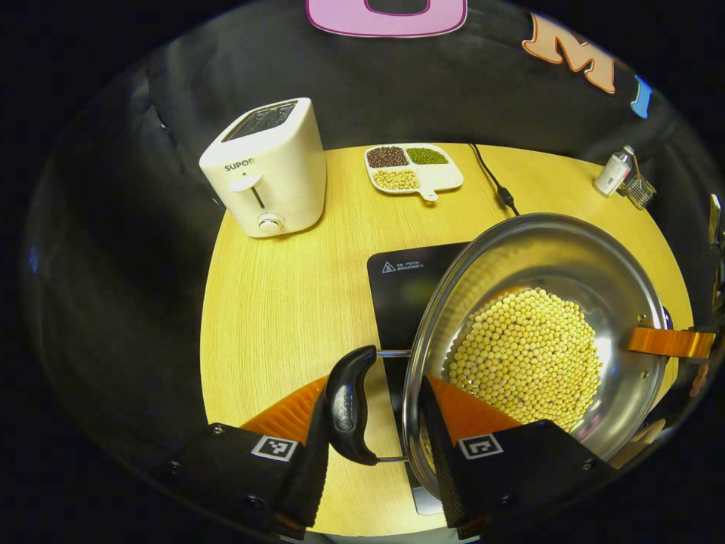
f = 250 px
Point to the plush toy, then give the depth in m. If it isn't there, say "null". null
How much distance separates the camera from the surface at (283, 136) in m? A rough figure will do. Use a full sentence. Relative to the camera, the surface at (283, 136) sits at a depth of 0.20 meters.
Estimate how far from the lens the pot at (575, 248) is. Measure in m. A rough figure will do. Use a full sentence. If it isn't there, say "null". The pot at (575, 248) sits 0.16 meters from the camera.
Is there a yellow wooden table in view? yes
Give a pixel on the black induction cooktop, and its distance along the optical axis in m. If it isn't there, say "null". (407, 295), 0.22 meters
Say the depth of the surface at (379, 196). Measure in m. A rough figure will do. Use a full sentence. The distance between the lens and the surface at (379, 196) is 0.36 meters.
